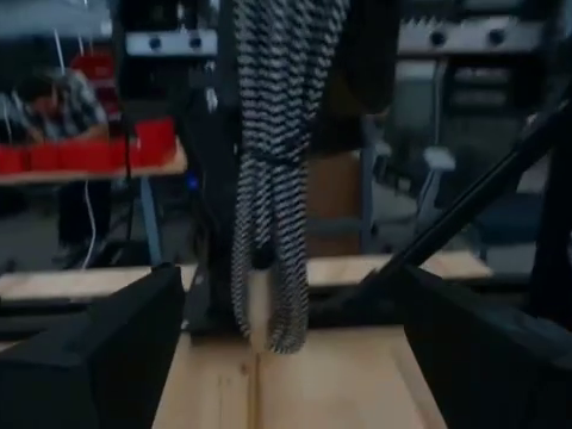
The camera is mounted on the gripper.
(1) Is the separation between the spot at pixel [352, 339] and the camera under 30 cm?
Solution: no
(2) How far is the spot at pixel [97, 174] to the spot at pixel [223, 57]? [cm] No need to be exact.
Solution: 195 cm
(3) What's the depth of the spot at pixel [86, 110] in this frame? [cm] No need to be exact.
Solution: 217 cm
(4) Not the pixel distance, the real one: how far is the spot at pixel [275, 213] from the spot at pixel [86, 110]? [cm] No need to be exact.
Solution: 244 cm
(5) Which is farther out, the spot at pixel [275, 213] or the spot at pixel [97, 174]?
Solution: the spot at pixel [97, 174]
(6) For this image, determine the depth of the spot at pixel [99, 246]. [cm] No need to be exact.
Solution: 238 cm
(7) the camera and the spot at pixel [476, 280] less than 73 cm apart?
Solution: yes
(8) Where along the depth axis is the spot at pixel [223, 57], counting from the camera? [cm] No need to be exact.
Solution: 14 cm
